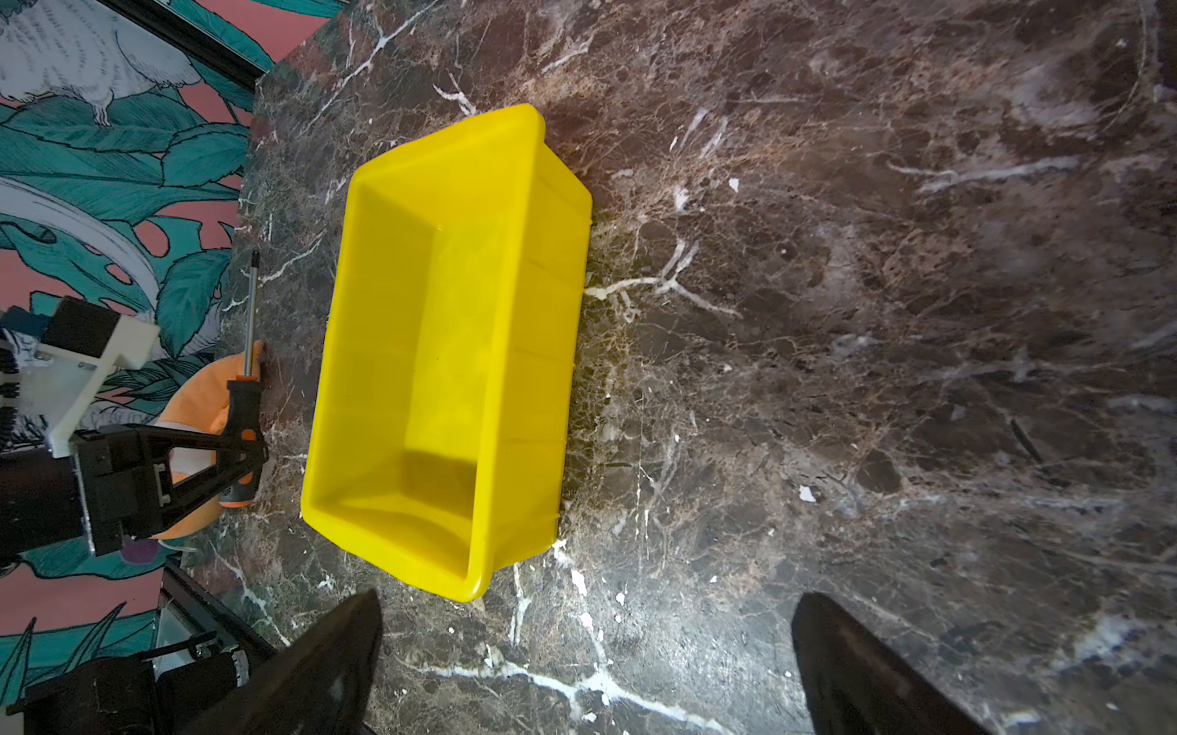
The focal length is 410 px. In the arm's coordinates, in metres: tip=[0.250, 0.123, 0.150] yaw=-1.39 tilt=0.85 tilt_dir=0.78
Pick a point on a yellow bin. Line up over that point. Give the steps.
Yellow bin: pixel (435, 463)
Where the gripper would land: (725, 533)
Gap right in the image ≈ -0.213 m
Gap up in the image ≈ 0.034 m
Image right, in the arm's axes = (cos(yaw), sin(yaw)) = (cos(-1.39), sin(-1.39)) = (0.180, -0.984)
Image up, in the arm's axes = (-sin(yaw), cos(yaw)) = (0.984, 0.180)
Move = gap right × image right + gap up × image up = -0.213 × (0.180, -0.984) + 0.034 × (0.984, 0.180) = (-0.005, 0.216) m
Goal = tip + move = (0.250, 0.123) + (-0.005, 0.216) = (0.245, 0.339) m
Length of the move = √((-0.005)² + 0.216²) = 0.216 m
Already lined up (within 0.02 m)? 0.216 ≥ 0.02, so no
